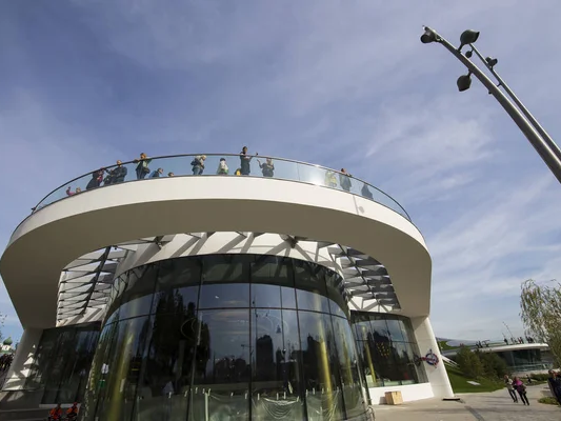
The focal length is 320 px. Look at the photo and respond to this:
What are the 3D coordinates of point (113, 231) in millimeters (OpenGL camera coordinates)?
(-5305, -655, -10080)

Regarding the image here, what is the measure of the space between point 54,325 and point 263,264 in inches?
686

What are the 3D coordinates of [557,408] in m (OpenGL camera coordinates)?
(11.31, -8.12, -13.58)

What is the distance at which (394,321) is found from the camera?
2203 cm

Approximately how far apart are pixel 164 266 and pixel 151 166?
164 inches

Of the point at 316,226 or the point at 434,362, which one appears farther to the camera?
the point at 434,362

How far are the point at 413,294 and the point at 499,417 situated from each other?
6.36 metres

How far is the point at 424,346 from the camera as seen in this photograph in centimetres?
2212

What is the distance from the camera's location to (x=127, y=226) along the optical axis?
996 cm

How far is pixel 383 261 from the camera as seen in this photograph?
43.8 feet

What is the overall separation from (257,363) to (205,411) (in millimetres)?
1967

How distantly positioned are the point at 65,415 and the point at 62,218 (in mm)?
12085

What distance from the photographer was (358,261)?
51.1ft

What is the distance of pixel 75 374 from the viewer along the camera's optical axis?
64.8 ft

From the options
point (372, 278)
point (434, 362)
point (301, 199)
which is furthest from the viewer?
point (434, 362)

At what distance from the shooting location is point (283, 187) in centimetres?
974

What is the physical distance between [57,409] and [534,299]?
20757mm

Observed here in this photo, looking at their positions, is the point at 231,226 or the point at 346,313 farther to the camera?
the point at 346,313

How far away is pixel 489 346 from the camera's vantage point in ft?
191

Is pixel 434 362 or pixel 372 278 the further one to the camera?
pixel 434 362

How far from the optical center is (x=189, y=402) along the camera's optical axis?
9503 millimetres

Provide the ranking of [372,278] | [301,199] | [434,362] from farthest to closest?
[434,362] > [372,278] > [301,199]

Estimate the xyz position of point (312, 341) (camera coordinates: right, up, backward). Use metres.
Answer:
(1.10, -4.60, -11.38)
